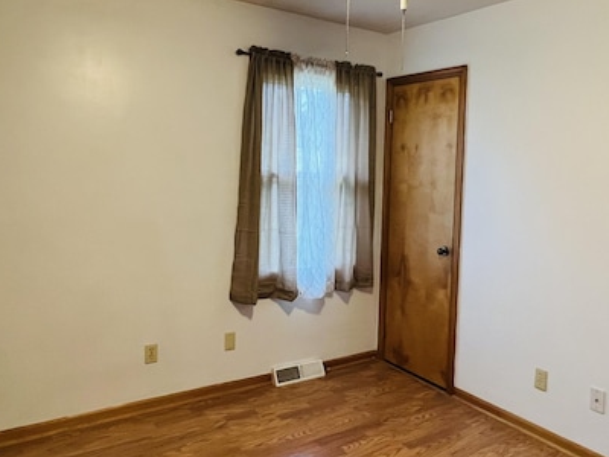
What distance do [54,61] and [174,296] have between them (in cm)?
142

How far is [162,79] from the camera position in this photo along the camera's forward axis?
9.60 feet

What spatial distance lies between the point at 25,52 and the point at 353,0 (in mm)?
1772

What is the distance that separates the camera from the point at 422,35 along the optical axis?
3467mm

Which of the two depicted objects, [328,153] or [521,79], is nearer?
[521,79]

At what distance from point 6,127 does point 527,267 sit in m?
2.80

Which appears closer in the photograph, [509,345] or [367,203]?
[509,345]

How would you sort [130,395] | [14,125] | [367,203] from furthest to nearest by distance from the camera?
1. [367,203]
2. [130,395]
3. [14,125]

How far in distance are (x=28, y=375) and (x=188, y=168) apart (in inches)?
52.9

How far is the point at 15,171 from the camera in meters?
2.61

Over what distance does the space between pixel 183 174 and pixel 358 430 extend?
1735 mm

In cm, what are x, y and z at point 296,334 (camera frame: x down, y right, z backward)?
(70, -5, -359)

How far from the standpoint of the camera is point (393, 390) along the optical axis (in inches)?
135

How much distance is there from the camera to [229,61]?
311 cm

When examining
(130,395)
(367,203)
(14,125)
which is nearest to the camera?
(14,125)

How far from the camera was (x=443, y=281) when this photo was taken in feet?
11.2

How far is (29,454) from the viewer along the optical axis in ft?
8.68

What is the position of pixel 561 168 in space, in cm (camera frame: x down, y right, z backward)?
(-32, 135, -268)

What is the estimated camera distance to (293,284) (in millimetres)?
3399

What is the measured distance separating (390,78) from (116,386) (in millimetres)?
2677

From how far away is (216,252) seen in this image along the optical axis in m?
3.22

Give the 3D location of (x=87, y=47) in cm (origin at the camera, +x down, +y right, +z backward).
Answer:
(-95, -113, -270)
